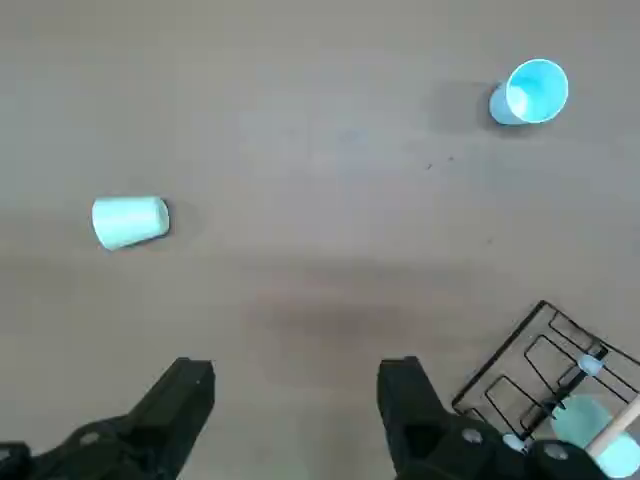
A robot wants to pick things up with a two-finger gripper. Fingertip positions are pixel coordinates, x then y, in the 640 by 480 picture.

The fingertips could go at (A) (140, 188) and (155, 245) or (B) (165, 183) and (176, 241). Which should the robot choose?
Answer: A

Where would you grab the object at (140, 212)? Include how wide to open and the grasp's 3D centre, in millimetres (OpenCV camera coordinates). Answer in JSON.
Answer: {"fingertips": [[126, 191], [134, 249]], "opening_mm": 84, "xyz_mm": [-279, -34, 558]}

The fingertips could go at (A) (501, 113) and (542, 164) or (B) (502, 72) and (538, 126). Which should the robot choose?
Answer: B

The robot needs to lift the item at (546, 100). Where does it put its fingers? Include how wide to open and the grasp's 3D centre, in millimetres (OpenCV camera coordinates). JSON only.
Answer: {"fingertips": [[499, 74], [523, 132]], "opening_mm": 90, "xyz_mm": [269, -201, 548]}

